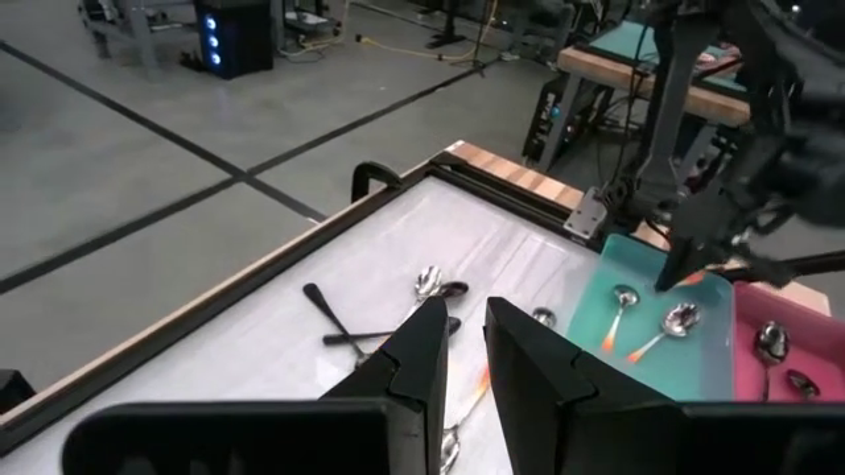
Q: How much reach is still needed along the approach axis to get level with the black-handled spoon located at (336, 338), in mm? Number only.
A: 351
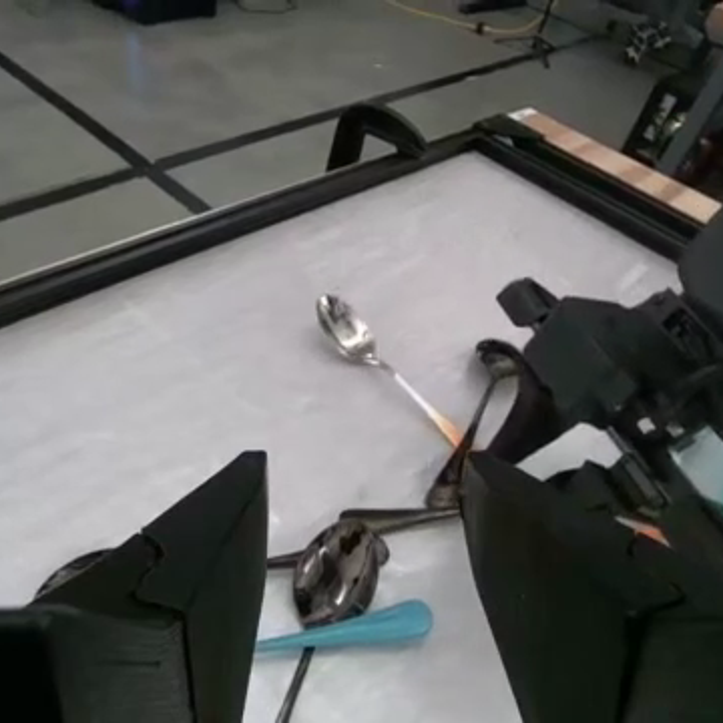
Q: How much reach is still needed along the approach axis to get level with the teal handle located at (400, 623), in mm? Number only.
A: 146
